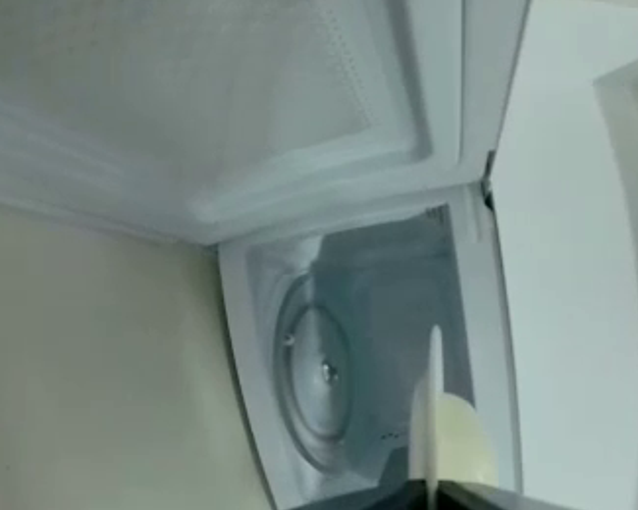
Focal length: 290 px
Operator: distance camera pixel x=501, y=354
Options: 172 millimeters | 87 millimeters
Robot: 172 millimeters
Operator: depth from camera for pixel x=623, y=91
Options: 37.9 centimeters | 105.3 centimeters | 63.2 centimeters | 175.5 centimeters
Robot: 37.9 centimeters
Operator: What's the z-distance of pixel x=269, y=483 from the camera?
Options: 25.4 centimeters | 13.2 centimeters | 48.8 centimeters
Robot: 25.4 centimeters
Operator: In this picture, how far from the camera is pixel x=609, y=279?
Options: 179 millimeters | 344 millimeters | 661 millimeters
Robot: 344 millimeters
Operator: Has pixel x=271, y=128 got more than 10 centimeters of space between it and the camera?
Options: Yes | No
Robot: Yes
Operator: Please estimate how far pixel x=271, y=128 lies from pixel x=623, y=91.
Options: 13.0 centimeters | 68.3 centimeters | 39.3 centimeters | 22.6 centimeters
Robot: 68.3 centimeters
